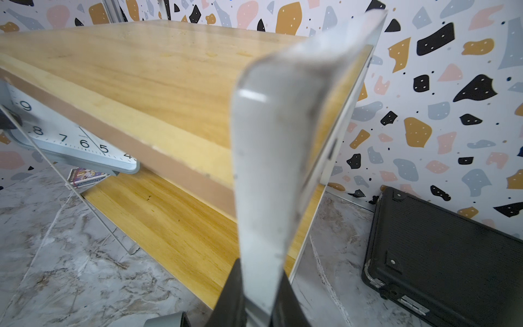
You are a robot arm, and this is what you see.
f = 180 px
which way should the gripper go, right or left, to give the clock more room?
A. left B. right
B
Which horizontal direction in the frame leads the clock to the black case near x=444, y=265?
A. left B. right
B
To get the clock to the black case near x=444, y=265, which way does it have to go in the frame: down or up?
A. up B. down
B
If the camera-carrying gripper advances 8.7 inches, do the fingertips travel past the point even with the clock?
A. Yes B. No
A
